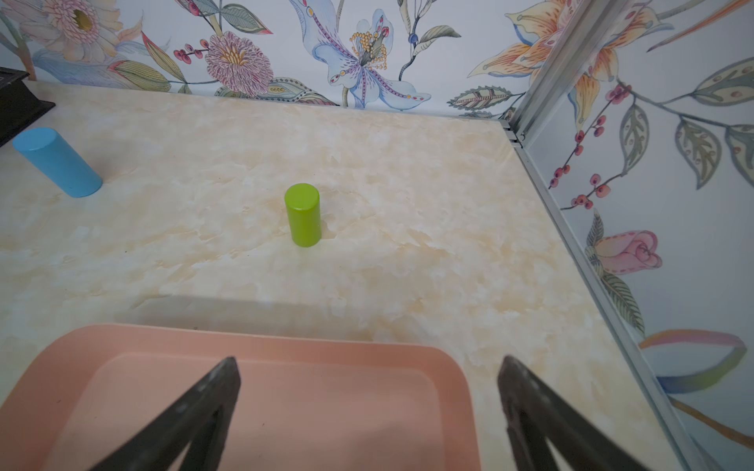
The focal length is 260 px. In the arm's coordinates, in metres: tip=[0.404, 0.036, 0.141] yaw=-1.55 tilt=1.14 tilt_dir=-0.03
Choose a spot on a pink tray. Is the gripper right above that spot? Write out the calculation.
Pink tray: pixel (359, 406)
Spot straight below the gripper: (349, 412)
Error right in the image ≈ 0.007 m
Error up in the image ≈ 0.004 m
Image right, in the arm's axes = (cos(yaw), sin(yaw)) = (cos(-1.55), sin(-1.55)) = (0.021, -1.000)
Image up, in the arm's axes = (-sin(yaw), cos(yaw)) = (1.000, 0.021)
Move = error right · image right + error up · image up = 0.007 · (0.021, -1.000) + 0.004 · (1.000, 0.021) = (0.004, -0.007) m
Target = tip + move = (0.404, 0.036) + (0.004, -0.007) = (0.408, 0.029) m
Length of the move = √(0.004² + (-0.007)²) = 0.008 m
Lined up (within 0.02 m)? 0.008 < 0.02, so yes
